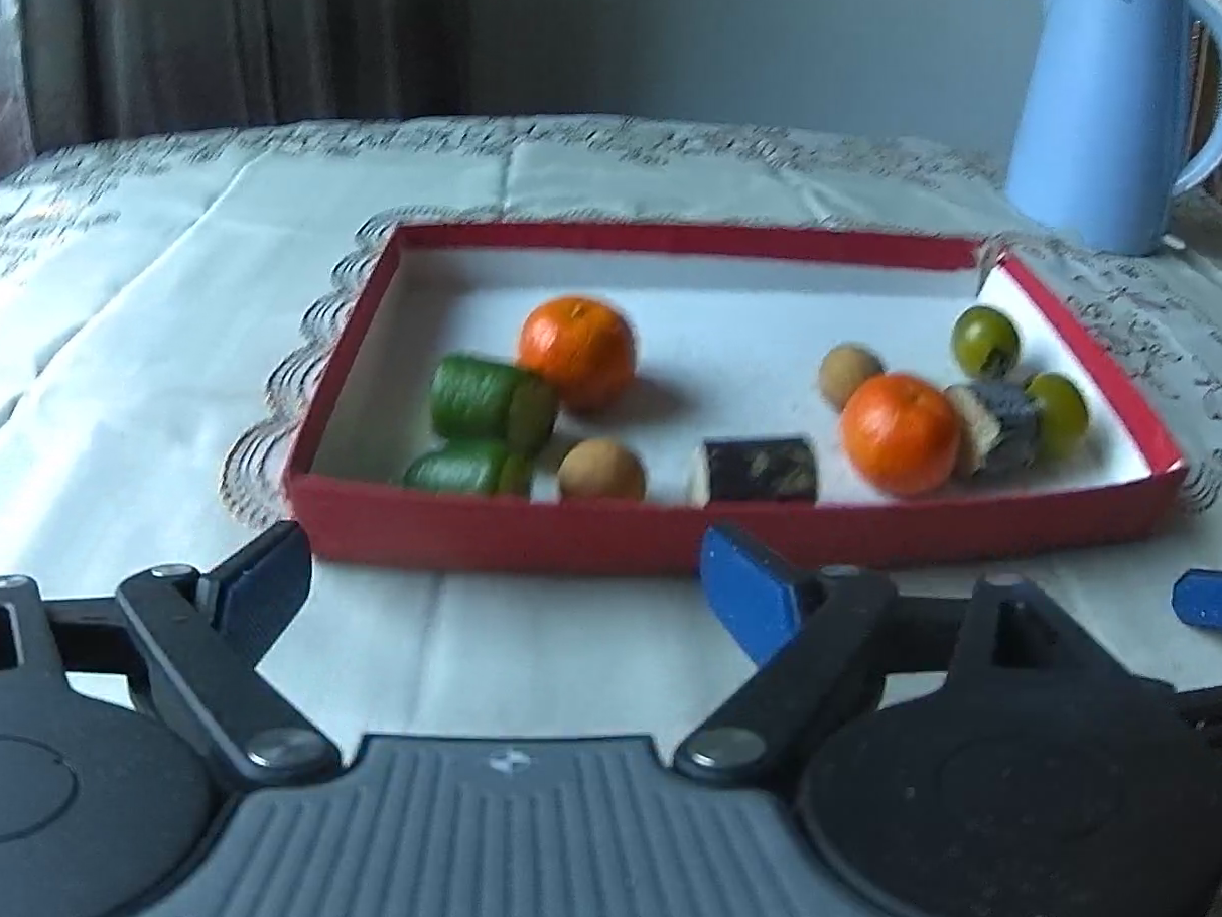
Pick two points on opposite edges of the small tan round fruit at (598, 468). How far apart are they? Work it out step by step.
Physical size ~ 2.7 cm
Edges: (559, 467), (644, 470)
Apparent size = sqrt((644 - 559)**2 + (470 - 467)**2) = 85 px
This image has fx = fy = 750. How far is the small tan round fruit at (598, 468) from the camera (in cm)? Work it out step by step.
Distance from the camera = focal length * physical size / apparent size = 750 * 2.7 / 85 = 23.8 cm
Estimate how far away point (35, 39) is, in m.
0.623
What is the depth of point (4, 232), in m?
0.469
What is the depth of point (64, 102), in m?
0.680
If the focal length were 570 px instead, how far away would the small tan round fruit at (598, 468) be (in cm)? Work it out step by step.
Distance from the camera = focal length * physical size / apparent size = 570 * 2.7 / 85 = 18.1 cm
